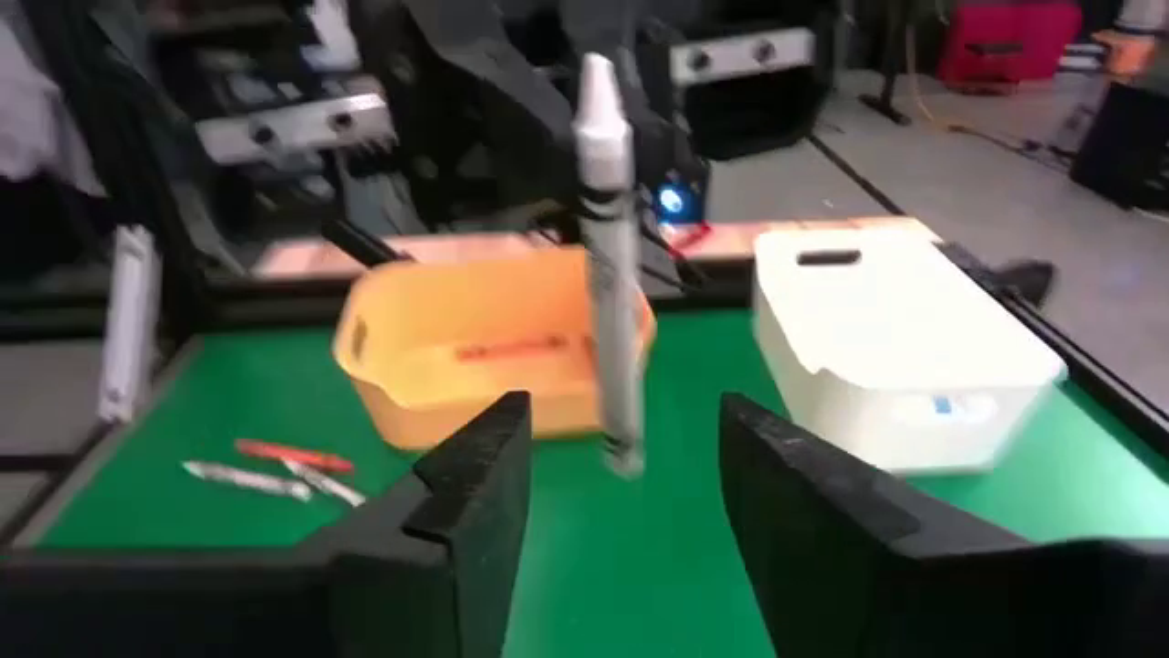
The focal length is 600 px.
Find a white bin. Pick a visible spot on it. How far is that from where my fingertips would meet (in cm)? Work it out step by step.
Where the fingertips would meet: at (638, 424), depth ≈ 10.9 cm
White bin: at (916, 373), depth ≈ 33.9 cm
Ahead = object depth - fingertip depth = 33.9 - 10.9 = 23.0 cm
Right of the fingertips ≈ 18.2 cm
Down from the fingertips ≈ 1.1 cm
Straight-line distance = √(ahead² + right² + down²) = √(23.0² + 18.2² + 1.1²) = 29.4 cm
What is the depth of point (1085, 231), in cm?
247.1
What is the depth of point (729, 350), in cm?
49.7
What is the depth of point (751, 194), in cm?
291.6
